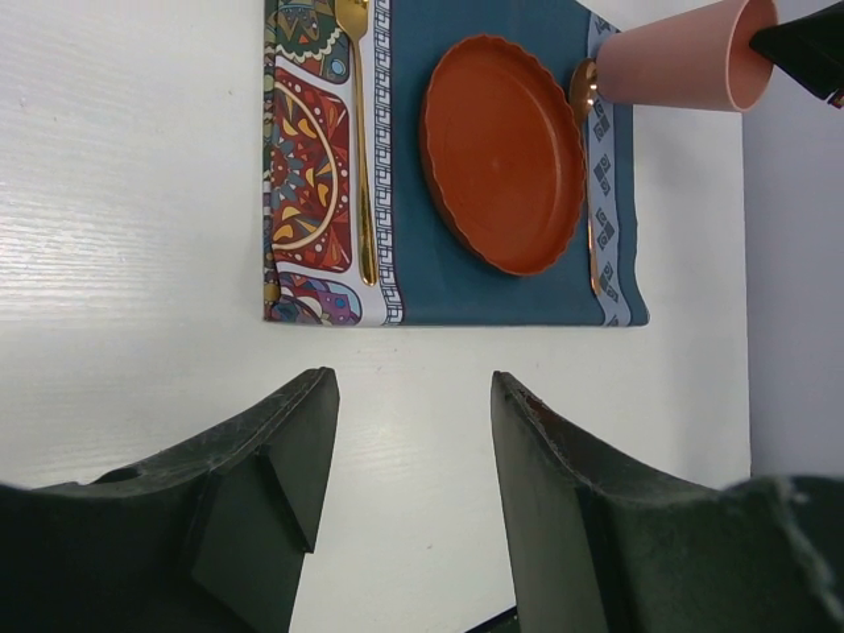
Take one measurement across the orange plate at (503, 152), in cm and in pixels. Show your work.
Actual size ≈ 17.4 cm
Opposite edges: (502, 38), (502, 269)
Size in pixels = 269 - 38 = 231 px
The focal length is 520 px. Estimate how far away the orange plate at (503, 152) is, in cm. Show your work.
Distance from the camera = focal length * actual size / size in pixels = 520 * 17.4 / 231 = 39.2 cm
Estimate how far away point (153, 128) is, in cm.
24.4
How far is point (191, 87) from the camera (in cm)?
25.6
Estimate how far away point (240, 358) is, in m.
0.270
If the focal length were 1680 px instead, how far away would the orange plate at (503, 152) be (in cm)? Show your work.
Distance from the camera = focal length * actual size / size in pixels = 1680 * 17.4 / 231 = 126.5 cm
